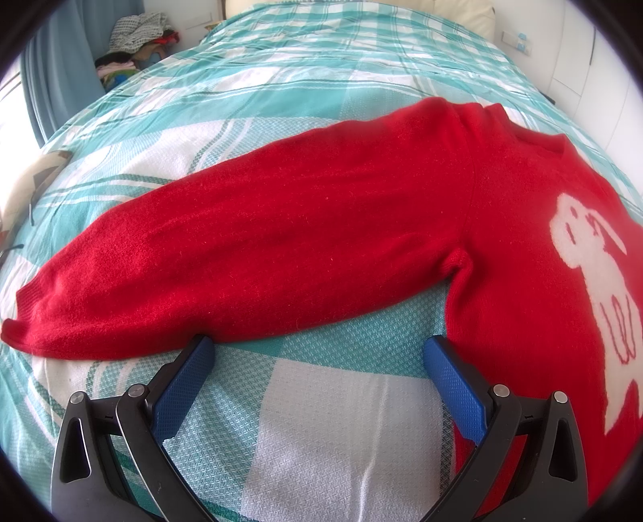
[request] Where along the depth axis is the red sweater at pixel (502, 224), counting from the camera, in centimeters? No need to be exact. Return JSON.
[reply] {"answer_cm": 12}
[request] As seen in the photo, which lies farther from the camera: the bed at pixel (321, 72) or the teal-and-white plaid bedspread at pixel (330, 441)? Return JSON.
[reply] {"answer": "bed"}
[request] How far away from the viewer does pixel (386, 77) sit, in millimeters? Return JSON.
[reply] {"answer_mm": 219}
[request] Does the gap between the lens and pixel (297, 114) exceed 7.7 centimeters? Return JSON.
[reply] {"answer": true}
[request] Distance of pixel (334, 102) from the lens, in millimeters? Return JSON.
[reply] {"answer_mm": 180}
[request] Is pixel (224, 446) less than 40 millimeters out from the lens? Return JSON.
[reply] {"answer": false}
